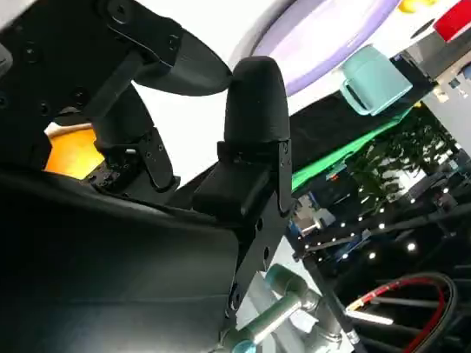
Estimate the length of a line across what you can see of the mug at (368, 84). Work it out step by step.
Actual size ~ 7.5 cm
Endpoints: (355, 97), (391, 63)
Size in the image = sqrt((391 - 355)**2 + (97 - 63)**2) = 50 px
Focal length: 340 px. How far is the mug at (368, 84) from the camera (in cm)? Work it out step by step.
Distance = focal length * actual size / size in the image = 340 * 7.5 / 50 = 51.0 cm
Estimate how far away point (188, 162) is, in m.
0.50
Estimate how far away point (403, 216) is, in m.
4.45
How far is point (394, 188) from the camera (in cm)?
418.4
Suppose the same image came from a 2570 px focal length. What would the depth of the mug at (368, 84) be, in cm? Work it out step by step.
Distance = focal length * actual size / size in the image = 2570 * 7.5 / 50 = 385.5 cm
